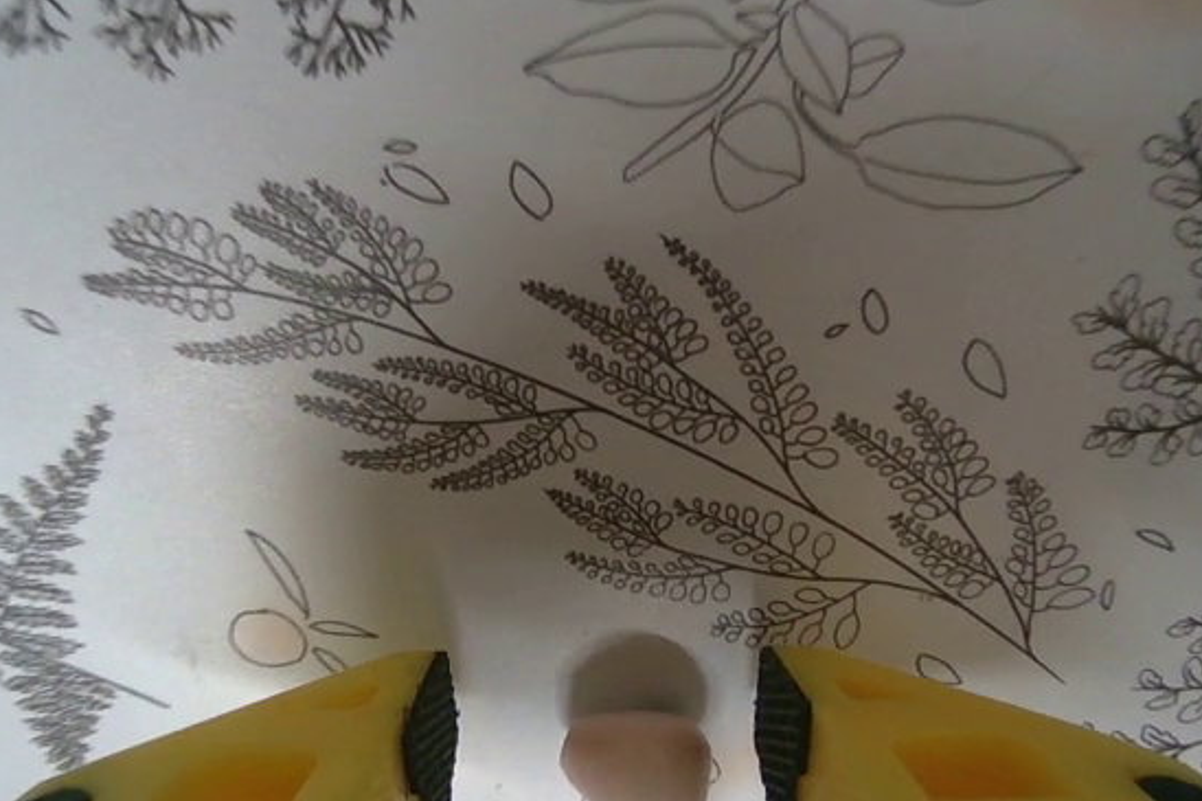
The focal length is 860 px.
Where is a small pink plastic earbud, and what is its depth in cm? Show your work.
Position in the image: (641, 766)
Edges: (586, 799), (705, 799)
Apparent span = 705 − 586 = 119 px
Physical span ≈ 1.3 cm
Distance = focal length × physical span / apparent span = 860 × 1.3 / 119 = 9.4 cm
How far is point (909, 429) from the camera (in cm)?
8.7
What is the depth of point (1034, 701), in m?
0.099
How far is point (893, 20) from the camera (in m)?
0.073
